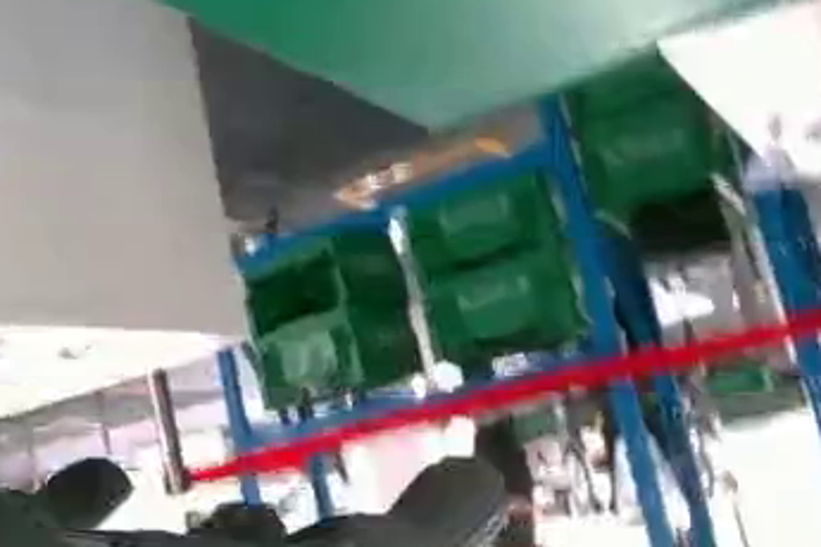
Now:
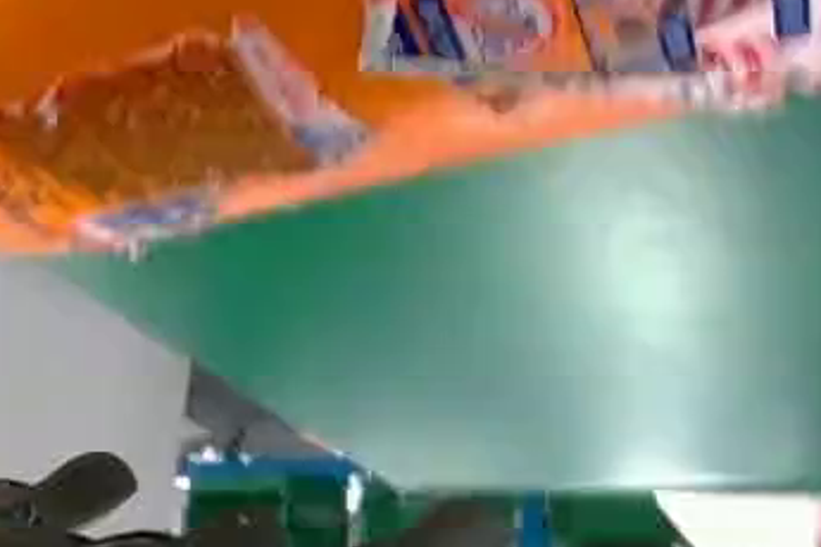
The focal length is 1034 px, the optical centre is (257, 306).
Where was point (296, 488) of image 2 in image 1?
[342, 244]
